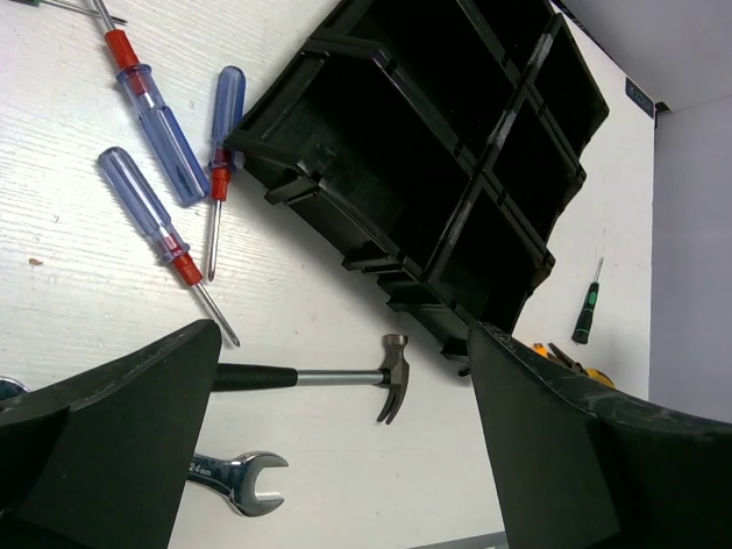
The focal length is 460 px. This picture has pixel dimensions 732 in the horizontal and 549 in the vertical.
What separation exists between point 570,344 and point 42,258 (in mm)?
598

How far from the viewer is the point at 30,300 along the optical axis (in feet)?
0.893

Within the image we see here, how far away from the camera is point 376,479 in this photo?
41.7 centimetres

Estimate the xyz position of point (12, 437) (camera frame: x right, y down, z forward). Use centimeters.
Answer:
(-4.9, 2.3, 6.2)

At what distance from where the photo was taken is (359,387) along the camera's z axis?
0.411 metres

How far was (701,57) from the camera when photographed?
2.442ft

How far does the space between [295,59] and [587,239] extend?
49.9cm

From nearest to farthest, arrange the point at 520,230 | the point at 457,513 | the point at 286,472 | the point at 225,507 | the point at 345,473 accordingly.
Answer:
the point at 225,507 → the point at 286,472 → the point at 345,473 → the point at 520,230 → the point at 457,513

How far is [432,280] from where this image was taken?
0.356 meters

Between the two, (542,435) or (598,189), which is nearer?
(542,435)

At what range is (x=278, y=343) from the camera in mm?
368

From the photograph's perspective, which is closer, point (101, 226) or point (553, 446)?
point (553, 446)

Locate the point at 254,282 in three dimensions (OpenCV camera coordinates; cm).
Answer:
(-8.8, 0.6, 35.8)

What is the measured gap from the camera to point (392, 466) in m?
0.429

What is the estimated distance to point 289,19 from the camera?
0.390 meters

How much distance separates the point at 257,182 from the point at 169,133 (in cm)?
7.6

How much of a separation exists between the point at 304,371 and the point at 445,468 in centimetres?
20.3

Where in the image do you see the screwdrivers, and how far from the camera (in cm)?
(158, 223), 30.5 cm
